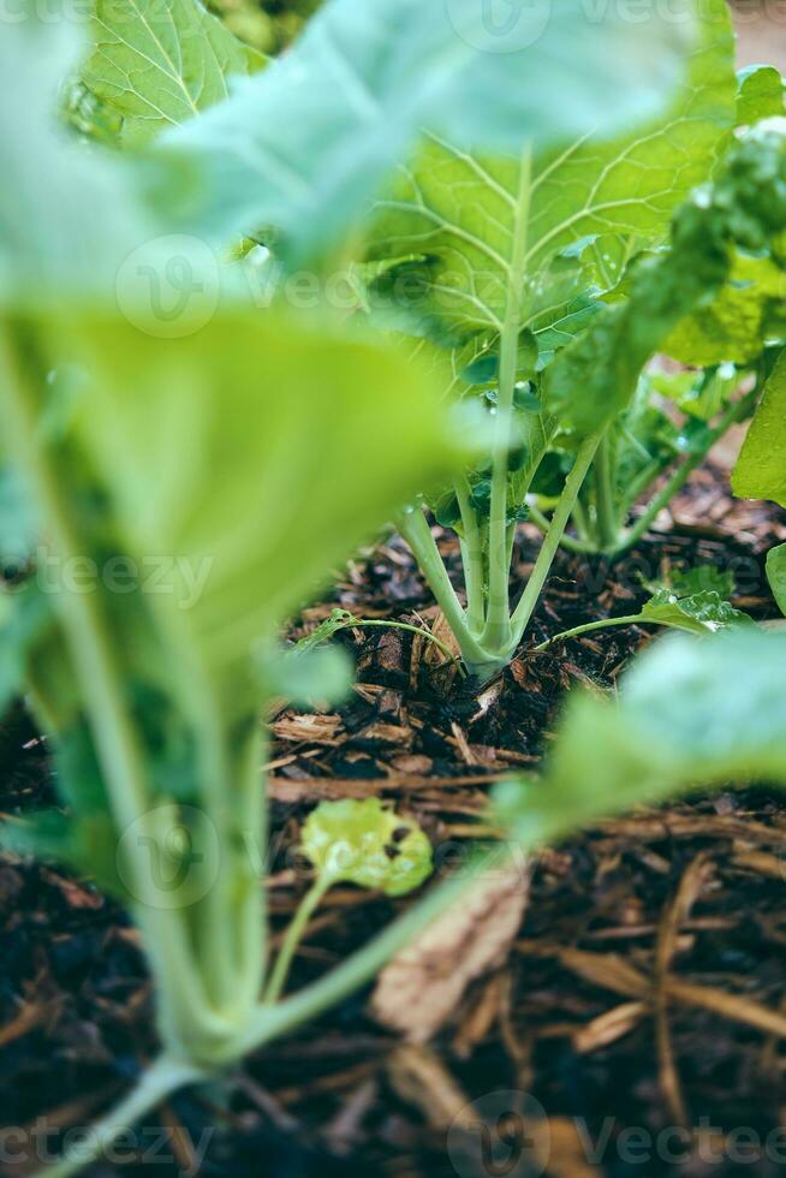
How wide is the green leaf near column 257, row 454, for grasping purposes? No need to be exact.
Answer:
~0.08m
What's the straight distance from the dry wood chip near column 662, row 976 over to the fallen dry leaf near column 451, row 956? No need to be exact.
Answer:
~0.06m
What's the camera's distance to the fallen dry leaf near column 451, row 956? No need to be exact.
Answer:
~0.35m
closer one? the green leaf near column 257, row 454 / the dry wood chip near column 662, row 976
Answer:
the green leaf
